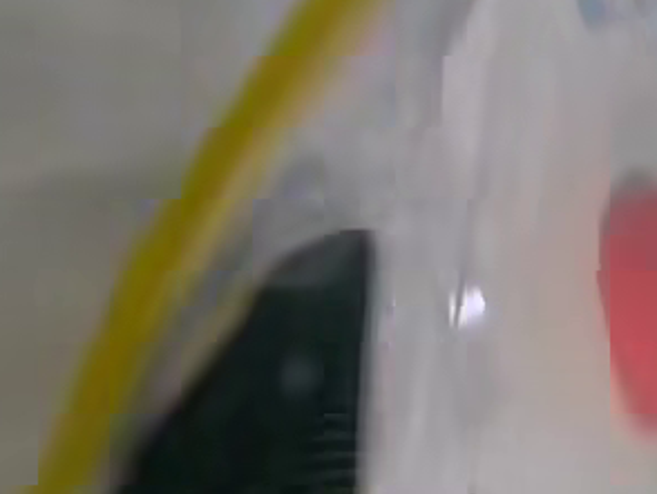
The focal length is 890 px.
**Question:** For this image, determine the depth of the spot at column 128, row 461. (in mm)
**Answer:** about 73 millimetres

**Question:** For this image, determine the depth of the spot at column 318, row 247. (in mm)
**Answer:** about 92 millimetres

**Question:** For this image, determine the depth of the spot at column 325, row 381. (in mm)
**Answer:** about 73 millimetres

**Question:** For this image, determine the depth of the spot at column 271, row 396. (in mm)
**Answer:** about 71 millimetres

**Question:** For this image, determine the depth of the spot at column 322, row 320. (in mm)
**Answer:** about 78 millimetres

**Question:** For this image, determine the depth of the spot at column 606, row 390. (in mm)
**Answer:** about 346 millimetres

